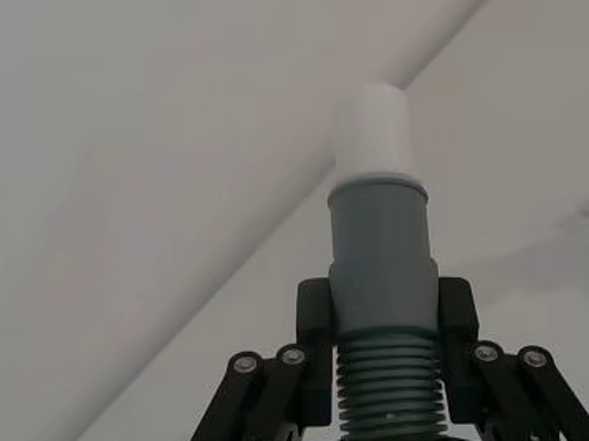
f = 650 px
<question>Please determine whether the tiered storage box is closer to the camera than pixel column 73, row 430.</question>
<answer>This photo doesn't show any tiered storage box.</answer>
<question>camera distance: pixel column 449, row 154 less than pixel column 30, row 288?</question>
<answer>no</answer>
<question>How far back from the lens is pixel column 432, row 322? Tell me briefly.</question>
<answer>About 141 mm.</answer>
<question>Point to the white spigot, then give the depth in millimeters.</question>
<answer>column 373, row 136, 155 mm</answer>
